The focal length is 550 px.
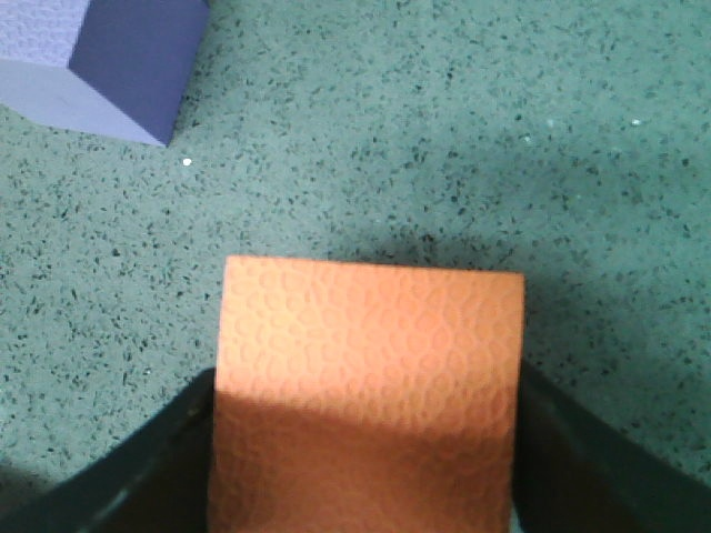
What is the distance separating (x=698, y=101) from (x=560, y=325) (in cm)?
8.8

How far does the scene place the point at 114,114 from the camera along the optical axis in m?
0.18

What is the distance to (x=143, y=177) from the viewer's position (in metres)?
0.21

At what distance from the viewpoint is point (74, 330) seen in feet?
0.66

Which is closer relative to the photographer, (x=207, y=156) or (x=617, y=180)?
(x=617, y=180)

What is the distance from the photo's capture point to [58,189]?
0.704 feet

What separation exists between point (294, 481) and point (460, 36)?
0.551ft

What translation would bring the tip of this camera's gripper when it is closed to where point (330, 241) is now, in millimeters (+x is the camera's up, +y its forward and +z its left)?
(36, 76, 11)

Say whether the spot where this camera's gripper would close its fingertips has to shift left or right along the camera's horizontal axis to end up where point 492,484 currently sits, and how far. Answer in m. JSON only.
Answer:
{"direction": "right", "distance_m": 0.017}

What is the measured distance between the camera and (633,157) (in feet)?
0.60

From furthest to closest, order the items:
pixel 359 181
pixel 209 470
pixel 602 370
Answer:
pixel 359 181
pixel 602 370
pixel 209 470

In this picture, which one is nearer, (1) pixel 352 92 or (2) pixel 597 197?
(2) pixel 597 197

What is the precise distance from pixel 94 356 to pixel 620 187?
190 mm

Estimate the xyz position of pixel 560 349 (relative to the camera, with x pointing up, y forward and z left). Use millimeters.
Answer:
(-30, 174, -66)

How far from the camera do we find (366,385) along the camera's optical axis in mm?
90

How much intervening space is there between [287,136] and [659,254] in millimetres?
132

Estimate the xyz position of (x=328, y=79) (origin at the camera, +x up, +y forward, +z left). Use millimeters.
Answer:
(65, 205, 9)

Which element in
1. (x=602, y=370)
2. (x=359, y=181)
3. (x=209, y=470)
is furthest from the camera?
(x=359, y=181)

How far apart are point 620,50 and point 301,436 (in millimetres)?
173

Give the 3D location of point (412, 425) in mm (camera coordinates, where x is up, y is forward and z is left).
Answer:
(-28, 89, -10)

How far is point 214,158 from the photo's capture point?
0.676ft

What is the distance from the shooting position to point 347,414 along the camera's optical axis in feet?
0.29

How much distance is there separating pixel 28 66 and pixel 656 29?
0.657 feet

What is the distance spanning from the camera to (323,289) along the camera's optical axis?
9.4 cm

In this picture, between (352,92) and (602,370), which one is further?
(352,92)

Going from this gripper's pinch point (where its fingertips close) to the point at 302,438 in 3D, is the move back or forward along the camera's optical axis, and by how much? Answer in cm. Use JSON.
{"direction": "back", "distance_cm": 2.6}

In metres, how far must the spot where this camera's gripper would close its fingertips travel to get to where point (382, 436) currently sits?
0.03
